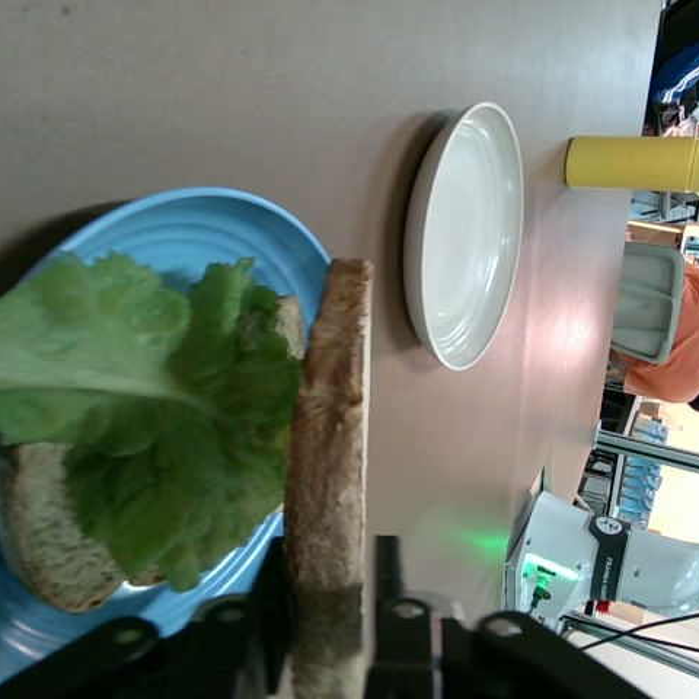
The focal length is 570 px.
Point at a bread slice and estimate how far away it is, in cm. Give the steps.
Position in the image: (325, 495)
Endpoints: (288, 478), (363, 479)
Size in the image = sqrt((363 - 288)^2 + (479 - 478)^2) = 75 px
Physical size ≈ 1.7 cm
Depth = focal length * physical size / size in the image = 570 * 1.7 / 75 = 12.9 cm
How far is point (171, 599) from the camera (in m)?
0.239
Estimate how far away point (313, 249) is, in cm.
26.3
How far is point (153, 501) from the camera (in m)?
0.194
